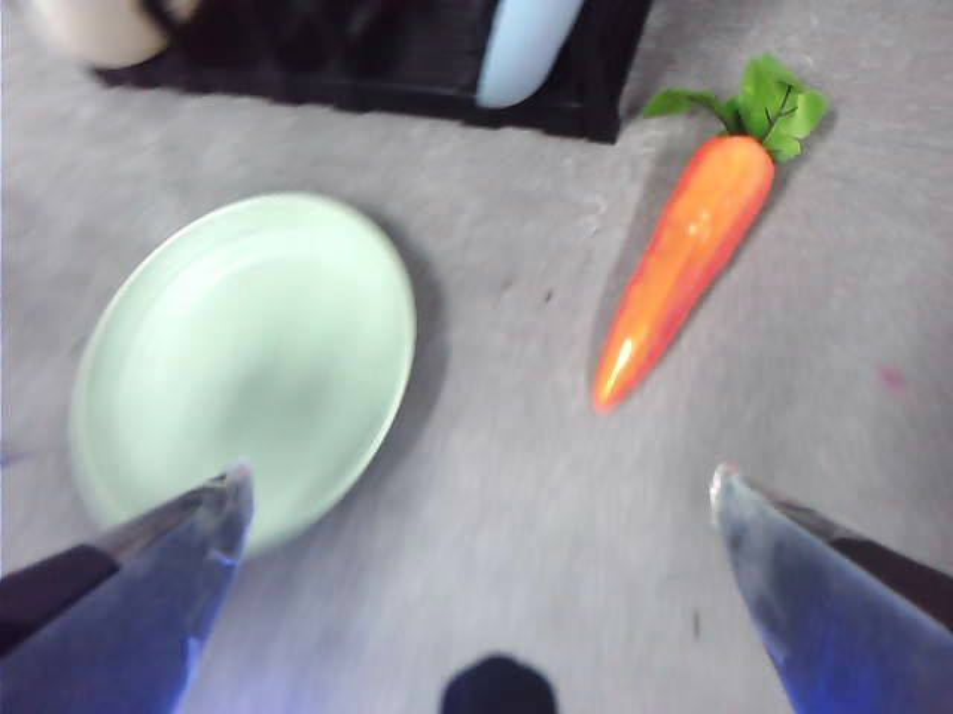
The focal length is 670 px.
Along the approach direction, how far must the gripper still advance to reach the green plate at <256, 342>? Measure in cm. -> Approximately 24.9 centimeters.
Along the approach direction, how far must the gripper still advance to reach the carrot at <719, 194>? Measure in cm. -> Approximately 19.8 centimeters.
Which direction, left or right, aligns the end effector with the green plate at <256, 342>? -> Looks like left.
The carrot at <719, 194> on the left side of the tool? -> No.
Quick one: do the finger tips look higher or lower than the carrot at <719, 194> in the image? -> The finger tips are lower in the image.
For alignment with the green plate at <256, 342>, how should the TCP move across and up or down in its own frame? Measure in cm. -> The gripper should go 13.3 centimeters left and 6.1 centimeters down.
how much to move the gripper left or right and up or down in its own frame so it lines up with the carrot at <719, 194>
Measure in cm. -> In the tool frame, pointing the fingers straight at the carrot at <719, 194> calls for a shift of 10.7 centimeters right and 3.0 centimeters up.
